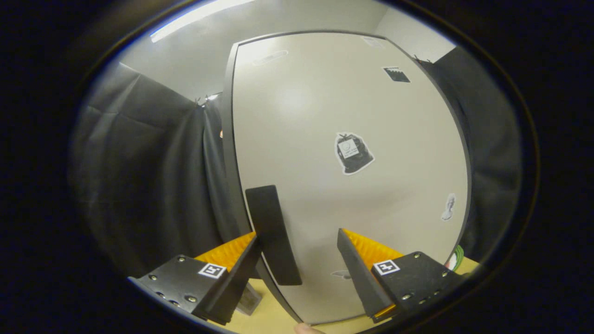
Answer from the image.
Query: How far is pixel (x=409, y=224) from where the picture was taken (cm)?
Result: 14.7 cm.
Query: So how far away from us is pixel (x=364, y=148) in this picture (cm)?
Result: 15.4 cm.
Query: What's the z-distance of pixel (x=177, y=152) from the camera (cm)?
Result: 62.1 cm.
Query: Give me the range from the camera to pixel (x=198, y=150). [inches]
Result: 29.9 in.
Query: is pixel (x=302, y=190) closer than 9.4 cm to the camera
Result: No.
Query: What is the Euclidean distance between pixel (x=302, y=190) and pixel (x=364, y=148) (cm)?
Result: 8.4 cm.
